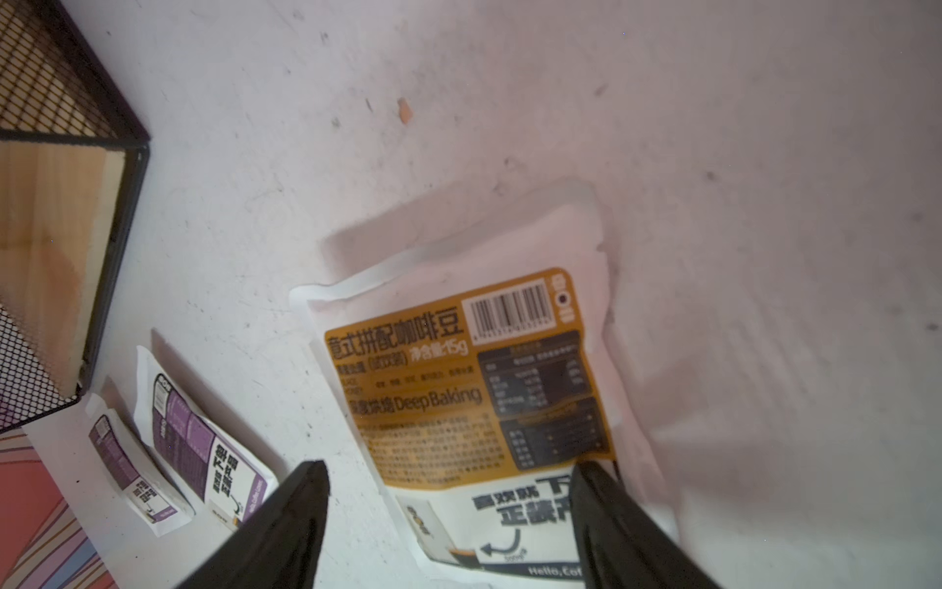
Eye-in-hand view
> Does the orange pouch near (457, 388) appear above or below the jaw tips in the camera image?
above
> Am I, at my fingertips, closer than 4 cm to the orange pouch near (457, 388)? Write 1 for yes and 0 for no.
1
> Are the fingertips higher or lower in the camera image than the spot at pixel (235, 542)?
higher
